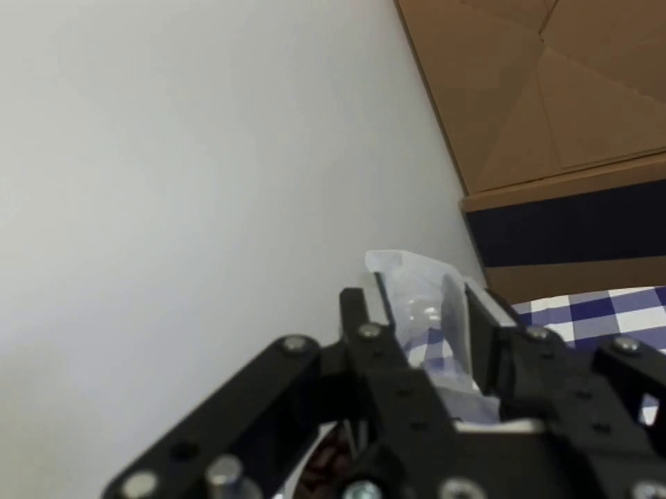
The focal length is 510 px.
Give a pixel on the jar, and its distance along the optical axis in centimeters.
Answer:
(422, 312), 17.7 centimeters

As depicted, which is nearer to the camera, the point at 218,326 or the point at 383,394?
the point at 383,394

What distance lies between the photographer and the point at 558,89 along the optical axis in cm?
110.3

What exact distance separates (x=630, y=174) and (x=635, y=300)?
1.961 ft

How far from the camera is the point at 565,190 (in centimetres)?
116.5

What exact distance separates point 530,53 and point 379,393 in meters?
1.184

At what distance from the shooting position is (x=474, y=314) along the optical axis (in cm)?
14.1

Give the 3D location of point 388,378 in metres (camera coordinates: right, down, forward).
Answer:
(0.011, 0.026, 0.102)

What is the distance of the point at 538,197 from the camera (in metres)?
1.215

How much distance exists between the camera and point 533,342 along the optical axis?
123 mm

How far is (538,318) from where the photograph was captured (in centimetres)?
62.5

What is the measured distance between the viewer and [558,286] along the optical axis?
128.9 cm

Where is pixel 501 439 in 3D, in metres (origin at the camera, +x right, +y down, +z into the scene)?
(0.031, 0.035, 0.094)

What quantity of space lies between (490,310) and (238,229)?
2.158 ft

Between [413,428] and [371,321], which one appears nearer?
[413,428]

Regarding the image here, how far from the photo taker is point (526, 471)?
0.284ft

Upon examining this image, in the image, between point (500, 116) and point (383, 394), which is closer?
point (383, 394)

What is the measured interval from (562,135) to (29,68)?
3.378 feet
